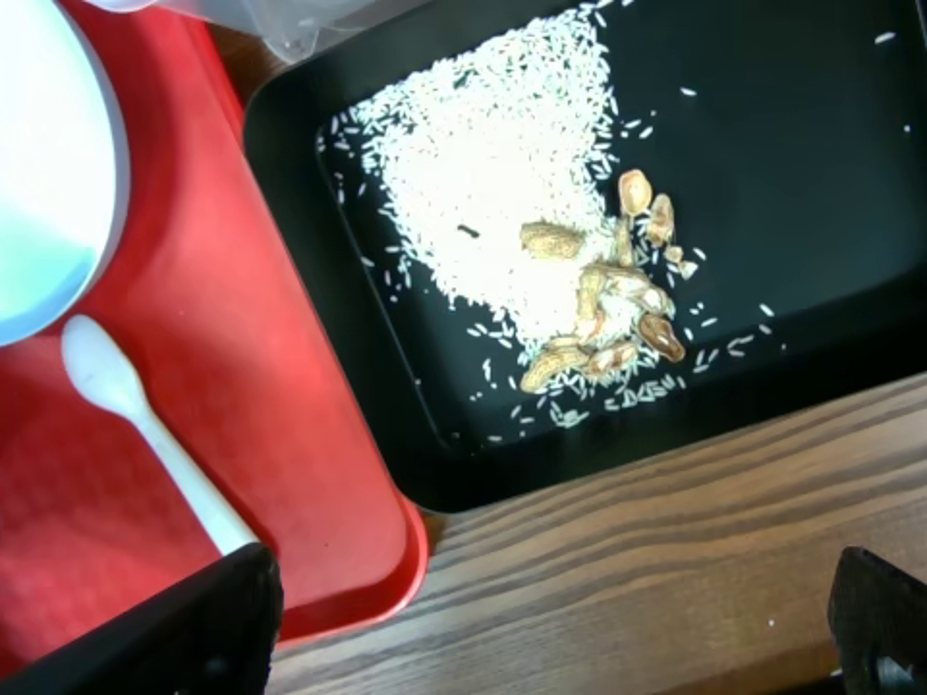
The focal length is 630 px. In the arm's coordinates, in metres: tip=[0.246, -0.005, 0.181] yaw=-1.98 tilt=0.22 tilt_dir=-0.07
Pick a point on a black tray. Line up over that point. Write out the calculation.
Black tray: pixel (875, 224)
Going straight down, the gripper lands at: (587, 333)
Error right in the image: about 0.118 m
Error up in the image: about 0.048 m
Image right, in the arm's axes = (cos(yaw), sin(yaw)) = (cos(-1.98), sin(-1.98)) = (-0.398, -0.917)
Image up, in the arm's axes = (-sin(yaw), cos(yaw)) = (0.917, -0.398)
Move = error right * image right + error up * image up = 0.118 * (-0.398, -0.917) + 0.048 * (0.917, -0.398) = (-0.003, -0.127) m
New position = tip + move = (0.246, -0.005) + (-0.003, -0.127) = (0.243, -0.132) m
Distance to move = sqrt((-0.003)^2 + (-0.127)^2) = 0.127 m
Already lined up (within 0.02 m)? 0.127 >= 0.02, so no
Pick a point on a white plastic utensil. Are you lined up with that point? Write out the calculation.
White plastic utensil: pixel (103, 375)
Going straight down, the gripper lands at: (587, 333)
Error right in the image: about -0.232 m
Error up in the image: about -0.026 m
Image right, in the arm's axes = (cos(yaw), sin(yaw)) = (cos(-1.98), sin(-1.98)) = (-0.398, -0.917)
Image up, in the arm's axes = (-sin(yaw), cos(yaw)) = (0.917, -0.398)
Move = error right * image right + error up * image up = -0.232 * (-0.398, -0.917) + (-0.026) * (0.917, -0.398) = (0.068, 0.223) m
New position = tip + move = (0.246, -0.005) + (0.068, 0.223) = (0.314, 0.218) m
Distance to move = sqrt(0.068^2 + 0.223^2) = 0.233 m
Lined up (within 0.02 m)? 0.233 >= 0.02, so no
